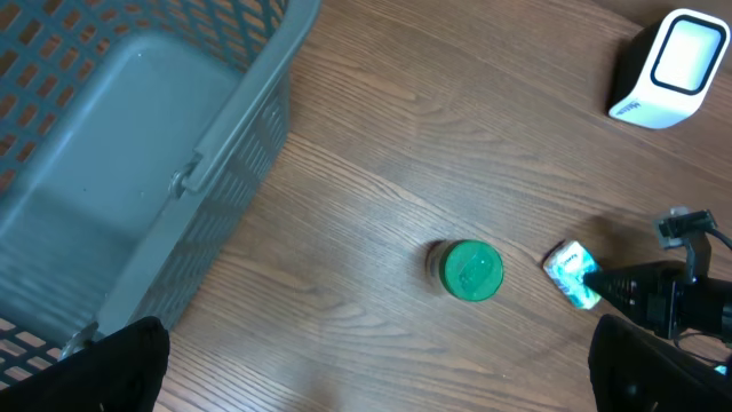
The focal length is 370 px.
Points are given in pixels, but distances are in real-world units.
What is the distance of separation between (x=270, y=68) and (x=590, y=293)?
1.502 feet

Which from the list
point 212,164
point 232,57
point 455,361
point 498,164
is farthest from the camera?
point 498,164

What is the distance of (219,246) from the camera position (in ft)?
1.351

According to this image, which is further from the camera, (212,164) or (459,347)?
(459,347)

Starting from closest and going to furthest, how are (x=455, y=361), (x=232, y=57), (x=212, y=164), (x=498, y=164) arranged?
1. (x=212, y=164)
2. (x=232, y=57)
3. (x=455, y=361)
4. (x=498, y=164)

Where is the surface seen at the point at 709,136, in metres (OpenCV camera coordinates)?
(0.492, -0.101, 0.529)

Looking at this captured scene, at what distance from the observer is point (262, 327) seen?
0.451m

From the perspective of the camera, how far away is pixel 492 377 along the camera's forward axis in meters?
0.468

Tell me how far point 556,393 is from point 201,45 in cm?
62.3

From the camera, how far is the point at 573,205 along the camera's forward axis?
0.501 m

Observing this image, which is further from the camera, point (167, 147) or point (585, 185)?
point (585, 185)

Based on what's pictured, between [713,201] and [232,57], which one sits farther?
[713,201]

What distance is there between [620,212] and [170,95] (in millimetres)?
616

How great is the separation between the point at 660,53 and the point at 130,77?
0.662 meters

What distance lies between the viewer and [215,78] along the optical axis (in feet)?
1.562

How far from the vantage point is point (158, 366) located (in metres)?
0.093

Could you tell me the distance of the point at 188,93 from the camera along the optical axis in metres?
0.471

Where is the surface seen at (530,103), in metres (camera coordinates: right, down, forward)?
(0.225, -0.143, 0.511)

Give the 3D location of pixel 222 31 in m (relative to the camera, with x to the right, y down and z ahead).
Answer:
(-0.150, -0.182, 0.382)

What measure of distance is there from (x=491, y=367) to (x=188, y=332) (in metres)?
0.377

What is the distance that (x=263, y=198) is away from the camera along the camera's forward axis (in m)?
0.467

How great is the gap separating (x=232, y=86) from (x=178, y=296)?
26.7 centimetres

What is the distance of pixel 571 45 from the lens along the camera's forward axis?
20.71 inches
